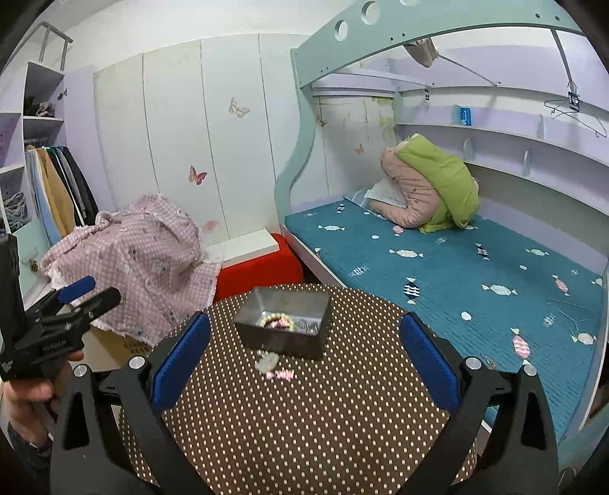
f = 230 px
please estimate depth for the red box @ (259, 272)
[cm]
~140.1 cm
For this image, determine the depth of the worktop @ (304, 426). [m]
~0.243 m
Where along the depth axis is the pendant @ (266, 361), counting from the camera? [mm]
~343 mm
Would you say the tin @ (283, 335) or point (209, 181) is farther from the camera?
point (209, 181)
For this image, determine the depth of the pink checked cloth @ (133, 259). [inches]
~28.3 in
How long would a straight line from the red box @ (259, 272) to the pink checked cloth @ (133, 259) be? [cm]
~78.5 cm
